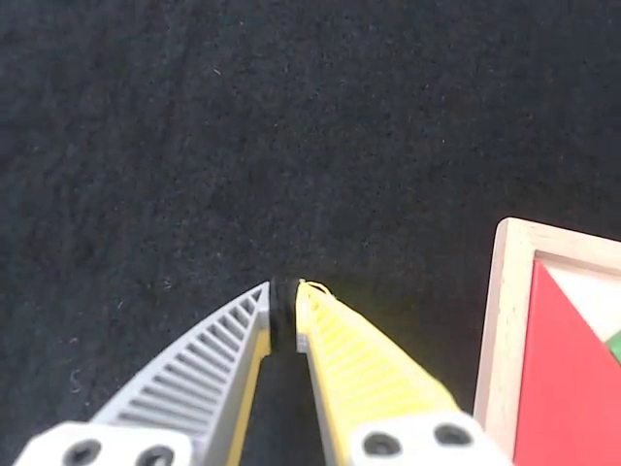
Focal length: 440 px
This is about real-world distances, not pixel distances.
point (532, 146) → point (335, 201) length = 3.1 inches
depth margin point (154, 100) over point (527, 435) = 1.2 inches
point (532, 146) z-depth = 6.6 inches
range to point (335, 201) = 6.3 inches
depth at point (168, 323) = 5.8 inches
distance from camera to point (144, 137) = 6.4 inches
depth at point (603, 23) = 7.1 inches
